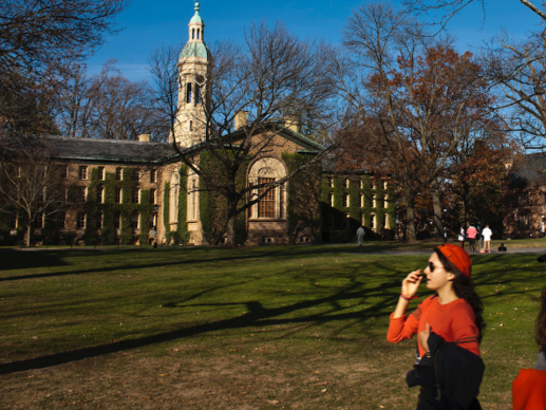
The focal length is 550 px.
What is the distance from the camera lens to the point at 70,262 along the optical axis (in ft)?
82.5

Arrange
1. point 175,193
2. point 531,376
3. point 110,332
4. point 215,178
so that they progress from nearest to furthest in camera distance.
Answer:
point 531,376 → point 110,332 → point 215,178 → point 175,193

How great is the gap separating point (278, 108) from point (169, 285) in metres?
20.5

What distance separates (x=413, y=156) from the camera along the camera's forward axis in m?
41.8

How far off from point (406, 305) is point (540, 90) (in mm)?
10392

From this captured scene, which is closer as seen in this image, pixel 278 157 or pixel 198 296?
pixel 198 296

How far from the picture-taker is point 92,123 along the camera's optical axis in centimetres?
6548

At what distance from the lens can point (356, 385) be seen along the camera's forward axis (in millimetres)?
6260

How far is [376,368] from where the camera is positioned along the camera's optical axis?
694 cm

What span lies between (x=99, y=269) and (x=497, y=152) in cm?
3712

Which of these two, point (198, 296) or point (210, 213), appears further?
point (210, 213)

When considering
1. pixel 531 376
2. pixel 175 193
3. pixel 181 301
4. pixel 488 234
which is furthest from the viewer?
pixel 175 193

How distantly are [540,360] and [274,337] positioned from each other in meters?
6.05

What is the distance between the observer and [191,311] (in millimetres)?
11642

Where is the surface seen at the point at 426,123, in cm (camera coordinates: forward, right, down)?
(3807, 1084, -580)

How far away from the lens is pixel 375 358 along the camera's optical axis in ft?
24.3

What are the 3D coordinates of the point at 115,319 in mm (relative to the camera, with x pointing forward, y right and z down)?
(10880, -3051, 2230)

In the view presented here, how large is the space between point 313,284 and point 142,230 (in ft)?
156

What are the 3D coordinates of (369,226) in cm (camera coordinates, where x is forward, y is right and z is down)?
(6438, 1143, 257)

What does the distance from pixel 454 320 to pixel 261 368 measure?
174 inches

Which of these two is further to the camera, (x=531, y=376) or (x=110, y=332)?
(x=110, y=332)

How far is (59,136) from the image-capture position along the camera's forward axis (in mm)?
57965

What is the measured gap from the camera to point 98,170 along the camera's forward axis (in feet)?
191
